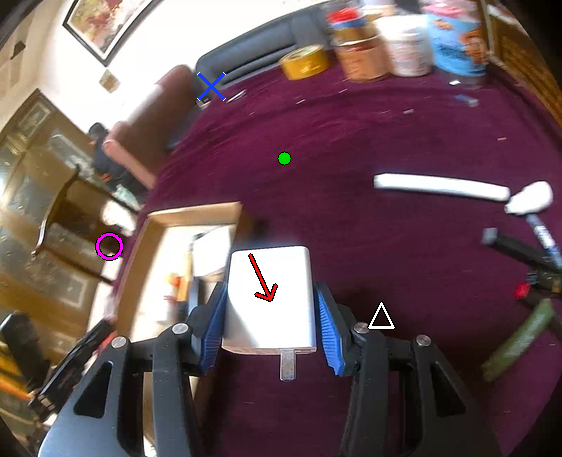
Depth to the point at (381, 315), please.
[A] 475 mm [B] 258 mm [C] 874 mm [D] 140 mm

D

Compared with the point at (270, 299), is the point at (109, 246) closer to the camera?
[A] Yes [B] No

B

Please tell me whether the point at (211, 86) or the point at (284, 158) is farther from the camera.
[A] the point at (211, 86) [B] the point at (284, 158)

A

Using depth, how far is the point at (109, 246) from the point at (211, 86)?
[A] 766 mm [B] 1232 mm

B

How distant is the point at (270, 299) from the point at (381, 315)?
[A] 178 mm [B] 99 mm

B

